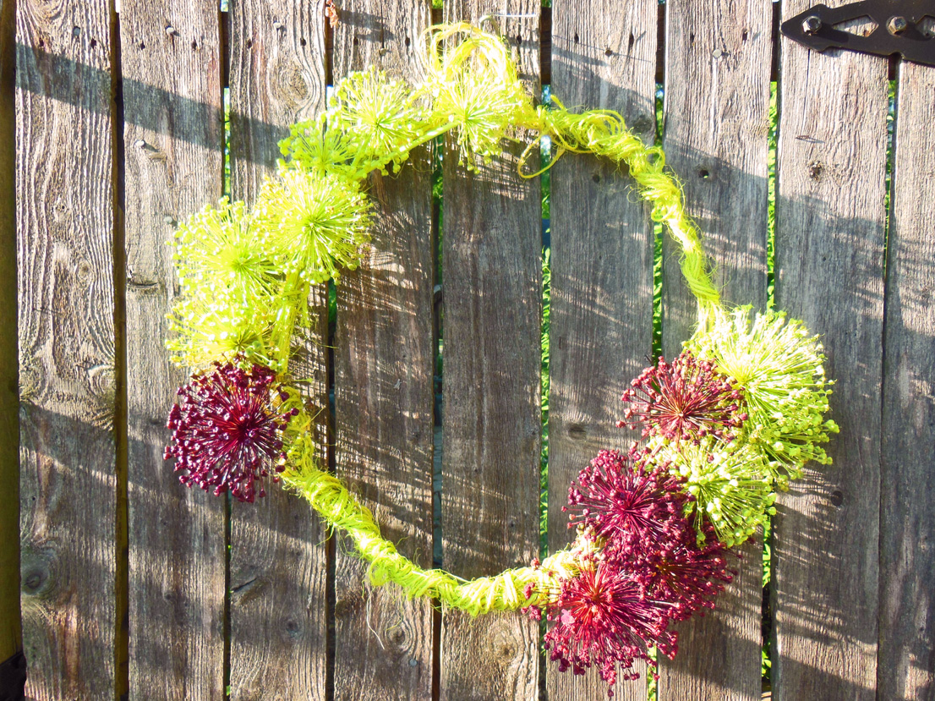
- How far does the camera sit from the chartreuse allium flower head near [774, 385]? Round it.
- ~23 inches
- distance from camera to the point at [15, 186]? Round it.
- ~28 inches
- For this image, determine the depth of the point at [487, 183]. Round it.
- ~27 inches
- What depth does the camera see the point at [772, 6] at? Round it.
- ~26 inches
- For this image, determine the depth of the point at [304, 99]. Round it.
- ~27 inches
- distance the chartreuse allium flower head near [774, 385] and the point at [15, 186]
Round it.
- ~31 inches
